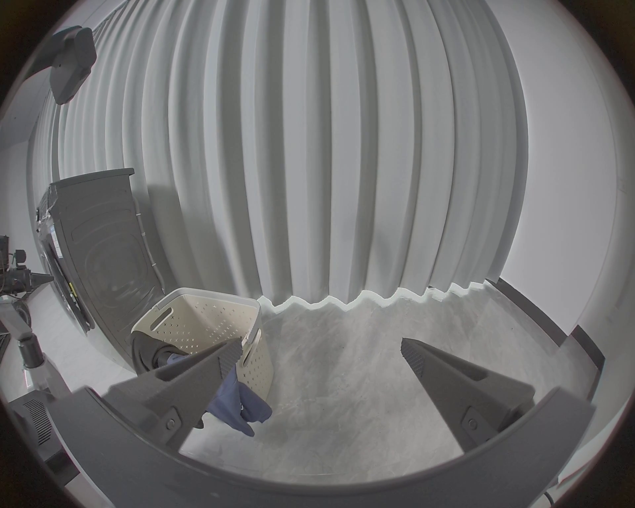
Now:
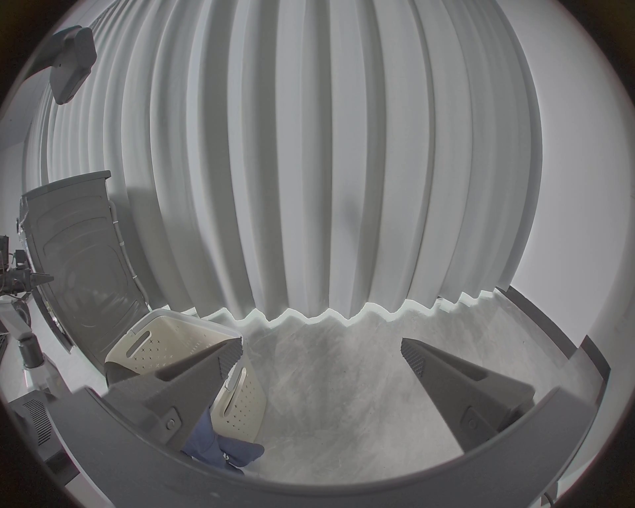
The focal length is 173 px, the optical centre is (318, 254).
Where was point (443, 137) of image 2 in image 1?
[429, 142]
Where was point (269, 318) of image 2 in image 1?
[275, 304]
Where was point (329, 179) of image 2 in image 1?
[329, 180]
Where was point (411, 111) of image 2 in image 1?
[399, 121]
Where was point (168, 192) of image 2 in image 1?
[188, 190]
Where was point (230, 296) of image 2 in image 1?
[240, 282]
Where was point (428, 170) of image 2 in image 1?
[414, 171]
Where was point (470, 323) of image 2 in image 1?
[459, 310]
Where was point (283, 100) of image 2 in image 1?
[290, 113]
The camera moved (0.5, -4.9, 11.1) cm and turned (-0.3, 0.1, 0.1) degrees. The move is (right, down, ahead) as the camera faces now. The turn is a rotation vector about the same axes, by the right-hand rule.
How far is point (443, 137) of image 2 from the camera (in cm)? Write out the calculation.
Same point in image 1: (429, 142)
Lens distortion: too large to triangulate
Depth by eye ≈ 52.5 cm
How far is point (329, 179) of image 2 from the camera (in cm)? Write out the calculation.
Same point in image 1: (329, 180)
Lens distortion: small
Without the rotation = (329, 180) rotated by (0.3, -0.1, -0.1) degrees = (329, 179)
Parallax in x = 329 - 329 = 0 px, too small to triangulate
Depth by eye ≈ 61.2 cm
